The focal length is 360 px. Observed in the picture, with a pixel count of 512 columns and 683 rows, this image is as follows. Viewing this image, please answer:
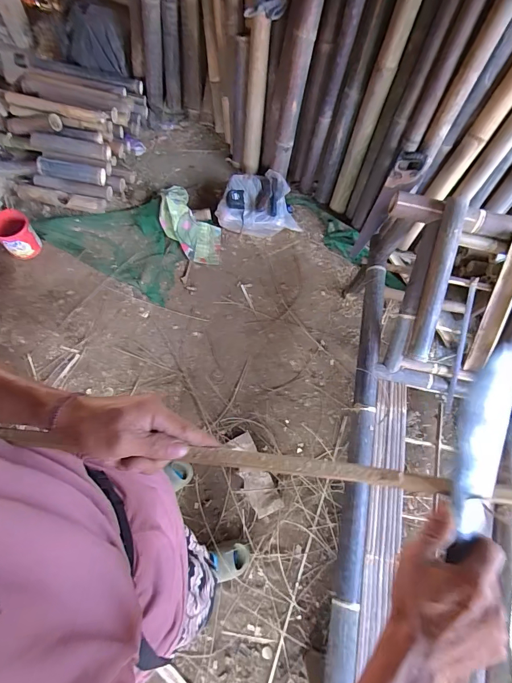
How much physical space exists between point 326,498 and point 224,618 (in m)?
0.512

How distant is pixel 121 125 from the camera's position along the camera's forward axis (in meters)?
1.685

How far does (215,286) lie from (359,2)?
1.130m

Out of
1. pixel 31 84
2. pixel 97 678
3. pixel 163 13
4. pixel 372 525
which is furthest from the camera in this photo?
pixel 31 84

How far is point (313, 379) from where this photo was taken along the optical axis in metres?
1.502

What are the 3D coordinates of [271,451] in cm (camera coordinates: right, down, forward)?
(5.8, 41.9, 138.9)

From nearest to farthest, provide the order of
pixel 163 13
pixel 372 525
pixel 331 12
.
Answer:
pixel 372 525
pixel 331 12
pixel 163 13

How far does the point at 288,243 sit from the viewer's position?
168.2 cm

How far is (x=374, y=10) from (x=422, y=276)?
0.968m

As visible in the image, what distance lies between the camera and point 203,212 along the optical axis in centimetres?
161.3

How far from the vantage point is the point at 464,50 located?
1191mm

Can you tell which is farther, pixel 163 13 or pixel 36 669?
pixel 163 13

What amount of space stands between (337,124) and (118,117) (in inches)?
39.00

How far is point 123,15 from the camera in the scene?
5.210 ft

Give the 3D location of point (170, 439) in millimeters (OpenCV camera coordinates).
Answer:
(-82, 94, 349)

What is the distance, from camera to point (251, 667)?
1.148 metres

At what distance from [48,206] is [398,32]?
1518mm

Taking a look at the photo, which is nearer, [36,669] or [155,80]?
[36,669]

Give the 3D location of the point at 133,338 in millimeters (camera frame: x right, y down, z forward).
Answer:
(-497, -13, 1470)

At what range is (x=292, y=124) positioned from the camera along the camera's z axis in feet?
4.969

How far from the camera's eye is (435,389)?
1.195 metres

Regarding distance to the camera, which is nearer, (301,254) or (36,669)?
(36,669)

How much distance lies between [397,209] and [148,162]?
1234mm
